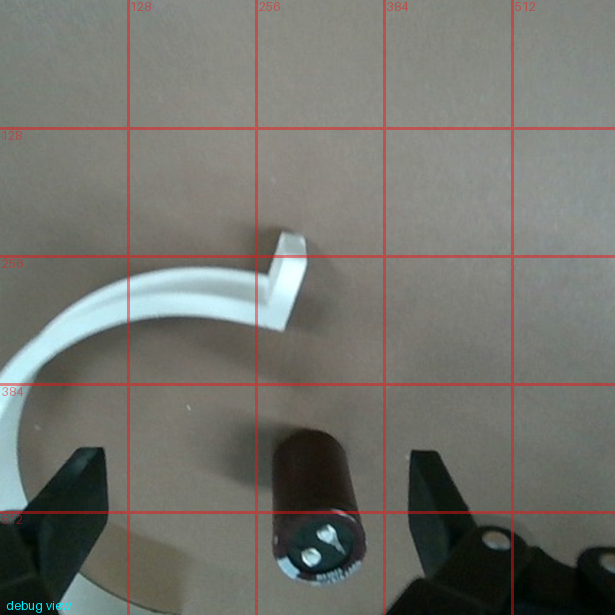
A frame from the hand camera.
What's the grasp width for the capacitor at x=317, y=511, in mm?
Just about 28 mm.
